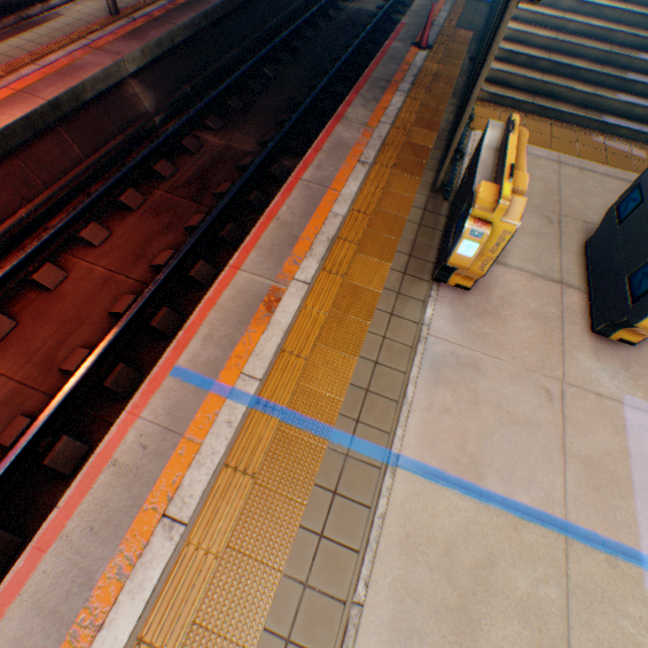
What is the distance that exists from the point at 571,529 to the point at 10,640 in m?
4.41

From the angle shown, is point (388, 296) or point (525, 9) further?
point (525, 9)

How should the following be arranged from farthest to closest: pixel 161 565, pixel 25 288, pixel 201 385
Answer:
pixel 25 288, pixel 201 385, pixel 161 565

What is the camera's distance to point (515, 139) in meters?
4.09

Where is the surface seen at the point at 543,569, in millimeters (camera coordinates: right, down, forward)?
(1794, 2009, 3123)

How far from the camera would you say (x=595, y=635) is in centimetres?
293

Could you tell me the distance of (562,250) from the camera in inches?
207

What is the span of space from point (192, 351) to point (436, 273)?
305 cm

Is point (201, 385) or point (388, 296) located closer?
point (201, 385)

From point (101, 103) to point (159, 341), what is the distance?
211 inches

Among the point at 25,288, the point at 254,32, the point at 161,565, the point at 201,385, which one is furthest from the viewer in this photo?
the point at 254,32

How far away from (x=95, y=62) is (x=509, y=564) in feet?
33.0

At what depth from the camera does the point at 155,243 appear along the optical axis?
20.4ft

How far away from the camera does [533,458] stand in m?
3.61

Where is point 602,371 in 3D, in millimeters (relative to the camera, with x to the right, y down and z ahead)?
(3138, 523, 4229)

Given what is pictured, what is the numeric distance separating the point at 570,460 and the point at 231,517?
10.5ft

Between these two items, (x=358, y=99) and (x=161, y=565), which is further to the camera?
(x=358, y=99)

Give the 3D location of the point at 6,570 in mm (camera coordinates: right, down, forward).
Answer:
(-3205, 2479, 3716)

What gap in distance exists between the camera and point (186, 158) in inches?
297

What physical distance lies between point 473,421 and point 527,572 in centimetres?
125

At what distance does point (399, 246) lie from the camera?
5021 millimetres

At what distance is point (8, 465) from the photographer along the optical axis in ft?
12.8

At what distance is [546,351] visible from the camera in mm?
4296
